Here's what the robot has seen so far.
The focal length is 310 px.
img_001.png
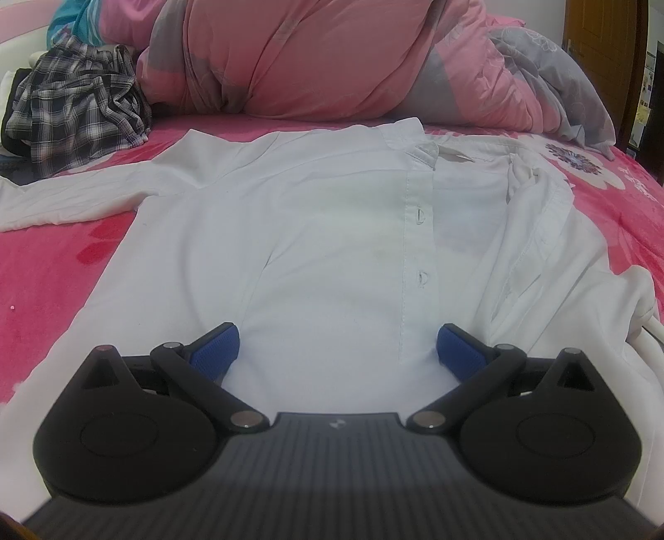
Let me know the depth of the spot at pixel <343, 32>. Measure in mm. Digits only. 325
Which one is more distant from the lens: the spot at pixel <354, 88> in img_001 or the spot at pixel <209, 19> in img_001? spot at pixel <354, 88> in img_001
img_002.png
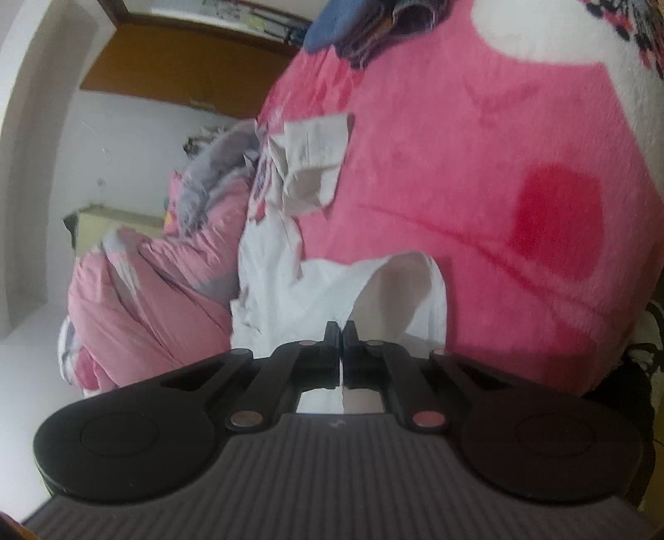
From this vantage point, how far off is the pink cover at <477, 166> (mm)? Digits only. 146
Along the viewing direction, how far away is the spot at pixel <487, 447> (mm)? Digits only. 48
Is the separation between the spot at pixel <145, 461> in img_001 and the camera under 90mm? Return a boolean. True
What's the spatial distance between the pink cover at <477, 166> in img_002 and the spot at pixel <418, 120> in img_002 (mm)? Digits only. 69
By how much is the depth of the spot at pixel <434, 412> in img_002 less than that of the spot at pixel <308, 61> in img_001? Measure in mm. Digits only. 287
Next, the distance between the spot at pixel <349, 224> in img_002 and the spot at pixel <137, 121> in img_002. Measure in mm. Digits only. 2672
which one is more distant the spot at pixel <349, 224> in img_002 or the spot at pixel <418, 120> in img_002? spot at pixel <349, 224> in img_002
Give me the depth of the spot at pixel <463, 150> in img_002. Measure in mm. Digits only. 154
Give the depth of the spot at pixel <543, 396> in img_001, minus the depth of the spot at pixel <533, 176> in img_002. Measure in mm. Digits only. -61
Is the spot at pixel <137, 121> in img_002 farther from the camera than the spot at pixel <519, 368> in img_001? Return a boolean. True
